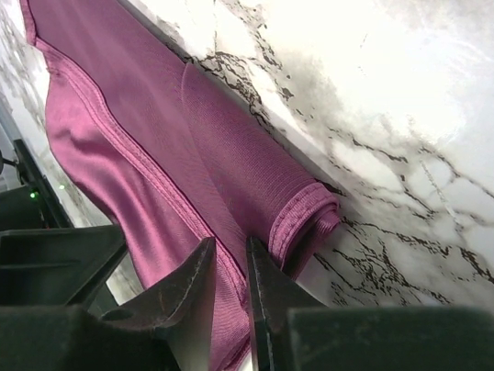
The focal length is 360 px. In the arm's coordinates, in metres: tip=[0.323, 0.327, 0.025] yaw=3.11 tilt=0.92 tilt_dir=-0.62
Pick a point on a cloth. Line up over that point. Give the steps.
Cloth: pixel (162, 151)
Where the gripper would land: (240, 241)
Gap right in the image ≈ -0.053 m
Gap up in the image ≈ 0.029 m
Image right, in the arm's axes = (cos(yaw), sin(yaw)) = (cos(3.11), sin(3.11)) = (-1.000, 0.032)
Image up, in the arm's axes = (-sin(yaw), cos(yaw)) = (-0.032, -1.000)
Move = gap right × image right + gap up × image up = -0.053 × (-1.000, 0.032) + 0.029 × (-0.032, -1.000) = (0.052, -0.031) m
Target = tip + move = (0.323, 0.327) + (0.052, -0.031) = (0.375, 0.296) m
Length of the move = √(0.052² + (-0.031)²) = 0.061 m
Already lined up (within 0.02 m)? 0.061 ≥ 0.02, so no
